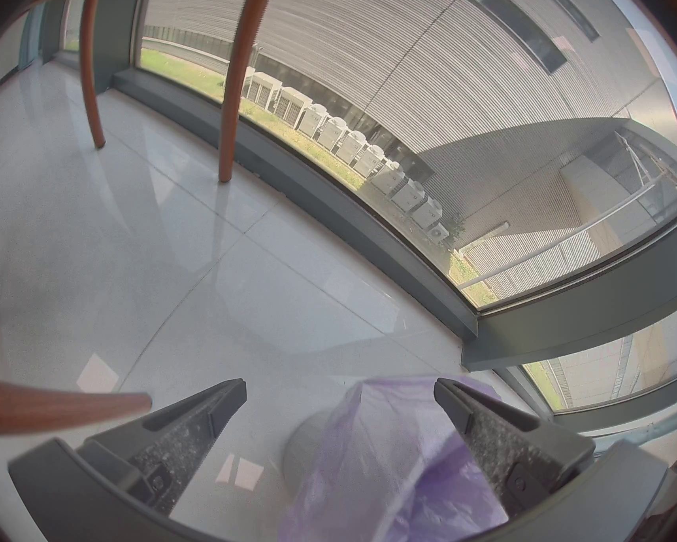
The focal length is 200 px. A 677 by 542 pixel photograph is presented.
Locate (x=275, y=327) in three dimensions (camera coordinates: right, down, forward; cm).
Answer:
(-10.2, 9.1, 31.3)

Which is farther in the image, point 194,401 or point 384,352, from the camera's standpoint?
point 384,352

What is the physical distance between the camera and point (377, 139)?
0.37 meters

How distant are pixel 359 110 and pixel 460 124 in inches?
7.41

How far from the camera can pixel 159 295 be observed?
0.24 m

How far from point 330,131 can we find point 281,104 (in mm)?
131

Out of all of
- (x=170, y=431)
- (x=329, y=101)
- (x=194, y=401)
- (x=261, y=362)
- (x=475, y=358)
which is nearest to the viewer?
(x=170, y=431)

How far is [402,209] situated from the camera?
45.7 cm

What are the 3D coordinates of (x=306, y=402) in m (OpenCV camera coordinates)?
(-0.051, 0.208, 0.285)

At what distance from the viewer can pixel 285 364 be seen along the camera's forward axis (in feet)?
0.97

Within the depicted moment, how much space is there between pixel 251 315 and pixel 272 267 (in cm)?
9.3

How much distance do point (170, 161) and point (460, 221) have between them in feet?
2.09

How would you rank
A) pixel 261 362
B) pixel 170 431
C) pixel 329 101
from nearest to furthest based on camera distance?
pixel 170 431 < pixel 261 362 < pixel 329 101

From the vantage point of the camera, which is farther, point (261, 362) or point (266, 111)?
point (266, 111)

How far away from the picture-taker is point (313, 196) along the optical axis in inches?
16.17

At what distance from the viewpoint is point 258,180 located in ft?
1.35

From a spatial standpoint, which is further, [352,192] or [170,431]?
[352,192]

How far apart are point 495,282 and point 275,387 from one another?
22.70 inches

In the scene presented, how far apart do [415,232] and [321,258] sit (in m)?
0.24

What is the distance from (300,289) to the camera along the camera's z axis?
0.36 metres

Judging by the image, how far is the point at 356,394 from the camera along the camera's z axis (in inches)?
13.04

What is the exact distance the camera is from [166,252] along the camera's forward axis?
268 mm

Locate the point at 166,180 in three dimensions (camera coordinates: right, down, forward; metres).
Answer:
(-0.331, -0.182, 0.307)
